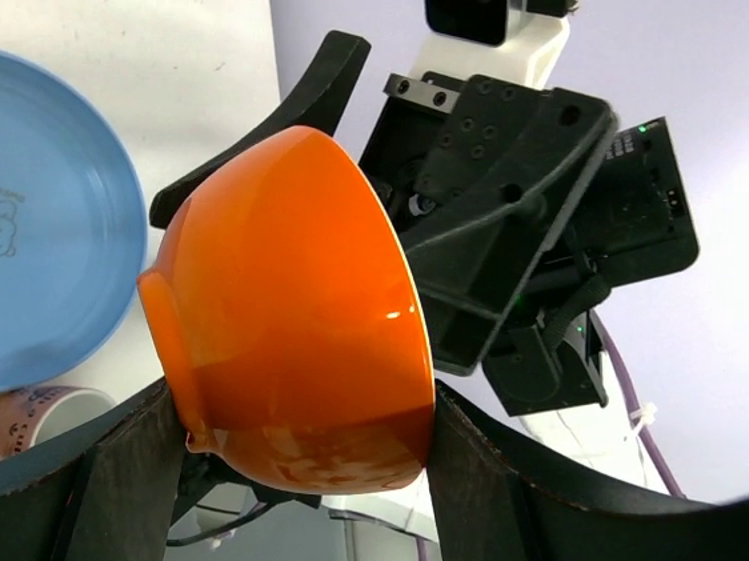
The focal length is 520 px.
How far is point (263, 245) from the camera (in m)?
0.121
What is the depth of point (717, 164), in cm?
52.6
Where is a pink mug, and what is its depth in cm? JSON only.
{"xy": [0, 425], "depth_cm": 29.8}
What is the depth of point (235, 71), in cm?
57.6
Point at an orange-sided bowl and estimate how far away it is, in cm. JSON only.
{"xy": [279, 293], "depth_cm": 11.8}
